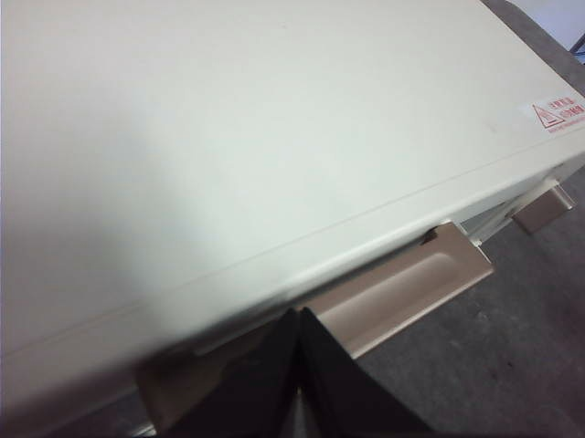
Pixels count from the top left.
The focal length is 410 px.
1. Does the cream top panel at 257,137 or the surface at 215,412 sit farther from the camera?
The cream top panel at 257,137.
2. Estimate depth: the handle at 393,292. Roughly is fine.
~6 inches.
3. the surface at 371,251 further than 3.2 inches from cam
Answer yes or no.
Yes.
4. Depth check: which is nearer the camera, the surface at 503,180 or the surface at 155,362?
The surface at 155,362.
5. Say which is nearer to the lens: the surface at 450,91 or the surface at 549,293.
The surface at 450,91.
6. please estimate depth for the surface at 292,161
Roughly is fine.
~6 inches.
